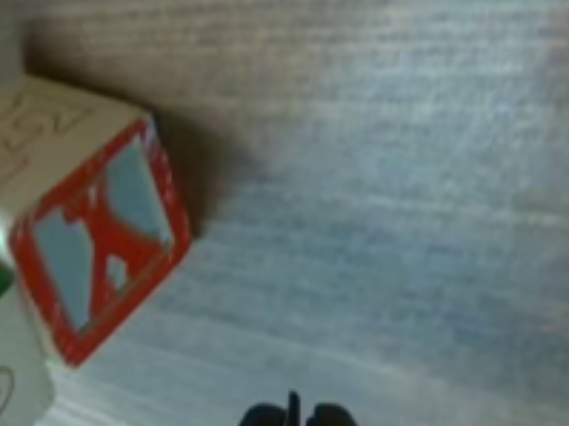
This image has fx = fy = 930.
### I'd like the distance from the camera to the surface at <38, 321>. A rough figure will do.
Approx. 13 centimeters

### What depth does the camera see the surface at <421, 218> at? A rough figure will do.
Approx. 12 centimeters

### How far is the surface at <510, 198> from me, looking through this camera? A rough figure will do.
Approx. 11 centimeters

### Do you think the surface at <101, 224> or the surface at <521, 24> is closer to the camera?
The surface at <521, 24>

### From this vantage point, how far off is the surface at <321, 155>? A rough figure will do.
Approx. 12 centimeters

### I want to know how far the surface at <458, 115> is from the camera. A rough figure will do.
Approx. 10 centimeters

### How far is it from the surface at <101, 224> over to the surface at <321, 155>? A rough figure will do.
Approx. 4 centimeters

### Length of the straight line joining the surface at <510, 198> and the surface at <38, 321>? A rough figure will do.
Approx. 7 centimeters

